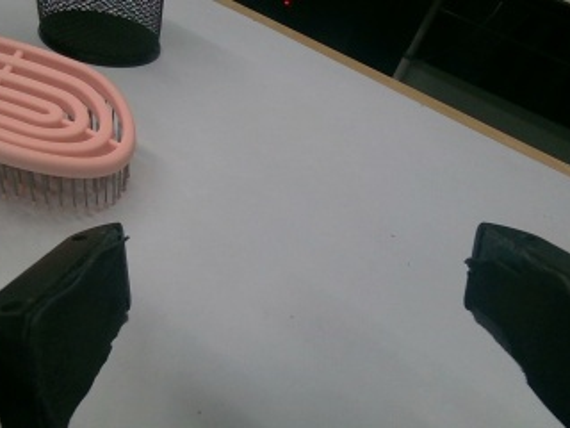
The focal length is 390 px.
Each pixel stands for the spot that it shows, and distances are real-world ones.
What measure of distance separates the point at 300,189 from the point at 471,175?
0.520 ft

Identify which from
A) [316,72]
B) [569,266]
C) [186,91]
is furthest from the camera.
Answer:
[316,72]

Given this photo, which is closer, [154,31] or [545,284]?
[545,284]

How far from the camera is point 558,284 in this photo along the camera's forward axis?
7.1 cm

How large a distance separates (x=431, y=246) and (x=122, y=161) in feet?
0.553

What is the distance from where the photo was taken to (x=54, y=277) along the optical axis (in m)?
0.064

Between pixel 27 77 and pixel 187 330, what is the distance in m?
0.132

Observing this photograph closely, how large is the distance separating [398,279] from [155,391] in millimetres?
125

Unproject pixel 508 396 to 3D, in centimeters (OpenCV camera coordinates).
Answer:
(9.3, 7.6, 16.5)

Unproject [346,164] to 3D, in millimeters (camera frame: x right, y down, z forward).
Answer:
(40, -32, 258)

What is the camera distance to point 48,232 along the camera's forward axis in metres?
0.149

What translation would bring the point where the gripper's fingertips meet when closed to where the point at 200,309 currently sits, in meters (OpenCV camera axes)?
(-0.035, 0.028, 0.034)

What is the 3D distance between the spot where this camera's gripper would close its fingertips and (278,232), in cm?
7.9

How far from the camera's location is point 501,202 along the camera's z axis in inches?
11.33

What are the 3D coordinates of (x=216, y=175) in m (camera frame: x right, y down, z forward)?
(-0.037, -0.021, 0.208)

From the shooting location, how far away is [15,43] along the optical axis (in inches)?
6.58

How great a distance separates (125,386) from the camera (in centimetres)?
11.9

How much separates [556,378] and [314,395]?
0.278 feet

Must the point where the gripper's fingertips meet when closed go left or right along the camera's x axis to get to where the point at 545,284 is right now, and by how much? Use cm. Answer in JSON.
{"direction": "right", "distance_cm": 4.5}

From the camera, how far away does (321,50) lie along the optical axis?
477 millimetres

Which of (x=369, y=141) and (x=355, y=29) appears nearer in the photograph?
(x=369, y=141)

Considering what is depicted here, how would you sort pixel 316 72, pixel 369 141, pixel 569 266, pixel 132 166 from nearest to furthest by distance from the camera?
pixel 569 266
pixel 132 166
pixel 369 141
pixel 316 72

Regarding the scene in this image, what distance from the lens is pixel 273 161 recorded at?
0.234 metres

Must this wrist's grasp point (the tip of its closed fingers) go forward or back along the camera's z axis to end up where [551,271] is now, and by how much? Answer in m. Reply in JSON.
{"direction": "back", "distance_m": 0.040}

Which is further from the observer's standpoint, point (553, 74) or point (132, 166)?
point (553, 74)

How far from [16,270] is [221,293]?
2.97 inches

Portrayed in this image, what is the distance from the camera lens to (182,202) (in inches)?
7.27
